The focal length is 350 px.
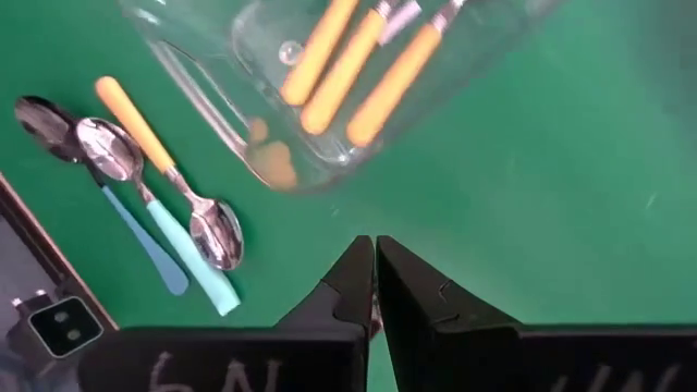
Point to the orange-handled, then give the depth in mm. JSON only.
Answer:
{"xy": [137, 120], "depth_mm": 282}

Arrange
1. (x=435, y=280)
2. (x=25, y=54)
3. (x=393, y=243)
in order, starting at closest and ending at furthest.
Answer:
(x=435, y=280)
(x=393, y=243)
(x=25, y=54)

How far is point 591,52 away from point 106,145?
365 mm

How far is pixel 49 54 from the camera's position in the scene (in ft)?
0.982

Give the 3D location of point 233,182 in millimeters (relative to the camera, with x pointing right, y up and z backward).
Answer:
(-90, 9, -285)

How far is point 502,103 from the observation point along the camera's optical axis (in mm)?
253

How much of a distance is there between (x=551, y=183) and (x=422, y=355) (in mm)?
232

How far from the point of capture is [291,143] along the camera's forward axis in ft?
0.905

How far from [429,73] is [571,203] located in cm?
13.8

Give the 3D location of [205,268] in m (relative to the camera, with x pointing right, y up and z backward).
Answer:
(-0.112, -0.060, -0.282)

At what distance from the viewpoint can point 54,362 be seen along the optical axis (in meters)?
0.263

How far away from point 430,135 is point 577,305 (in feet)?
0.538

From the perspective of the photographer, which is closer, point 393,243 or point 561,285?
point 393,243

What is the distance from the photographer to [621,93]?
0.242 meters

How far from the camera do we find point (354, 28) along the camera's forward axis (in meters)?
0.260

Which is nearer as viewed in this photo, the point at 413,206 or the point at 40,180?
the point at 413,206

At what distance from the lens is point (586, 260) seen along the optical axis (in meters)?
0.253

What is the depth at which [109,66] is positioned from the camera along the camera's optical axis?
29.2 cm
